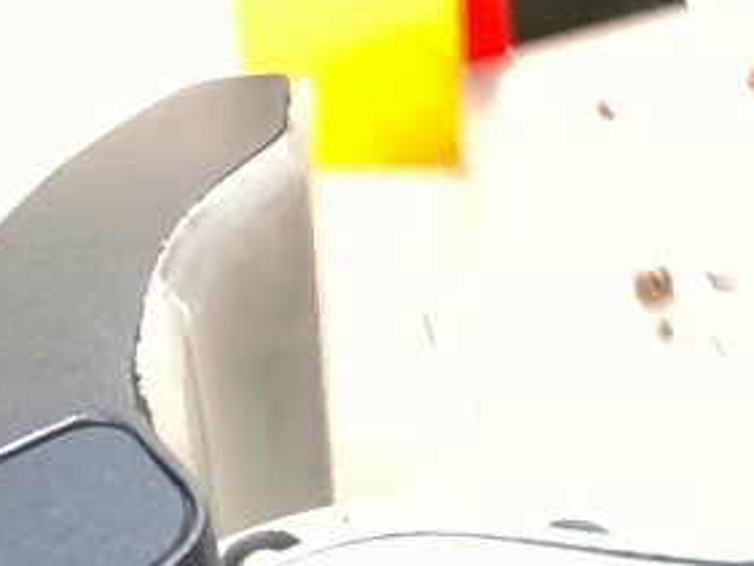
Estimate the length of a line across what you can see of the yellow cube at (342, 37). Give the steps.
True size ≈ 3.9 cm
Edge pixels: (242, 37), (462, 37)
Apparent size = 462 − 242 = 220 px
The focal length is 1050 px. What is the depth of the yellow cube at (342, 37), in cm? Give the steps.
Distance = focal length × true size ÷ apparent size = 1050 × 3.9 ÷ 220 = 18.6 cm
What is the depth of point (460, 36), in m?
0.18
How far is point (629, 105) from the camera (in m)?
0.27
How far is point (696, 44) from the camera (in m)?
0.26
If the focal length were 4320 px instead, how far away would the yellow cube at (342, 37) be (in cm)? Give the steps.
Distance = focal length × true size ÷ apparent size = 4320 × 3.9 ÷ 220 = 76.6 cm
